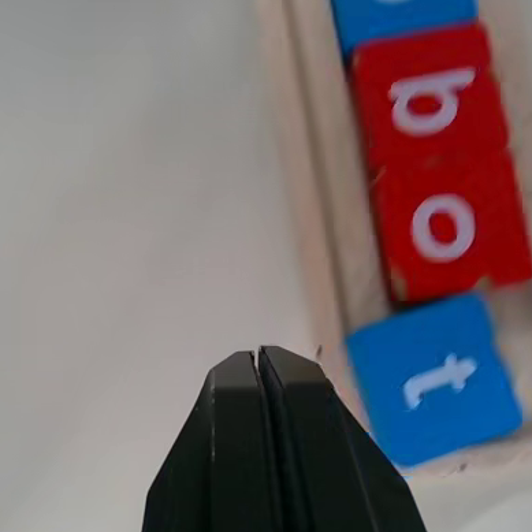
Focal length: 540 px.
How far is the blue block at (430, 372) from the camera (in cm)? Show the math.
Real span ≈ 3.2 cm
Endpoints: (411, 312), (455, 449)
Apparent span = sqrt((455 - 411)^2 + (449 - 312)^2) = 144 px
Depth = focal length * real span / apparent span = 540 * 3.2 / 144 = 12.0 cm
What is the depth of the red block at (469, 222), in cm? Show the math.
Real span ≈ 3.1 cm
Endpoints: (382, 239), (523, 212)
Apparent span = sqrt((523 - 382)^2 + (239 - 212)^2) = 144 px
Depth = focal length * real span / apparent span = 540 * 3.1 / 144 = 11.6 cm
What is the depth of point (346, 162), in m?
0.133
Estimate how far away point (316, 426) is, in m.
0.070
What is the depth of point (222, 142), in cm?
14.8
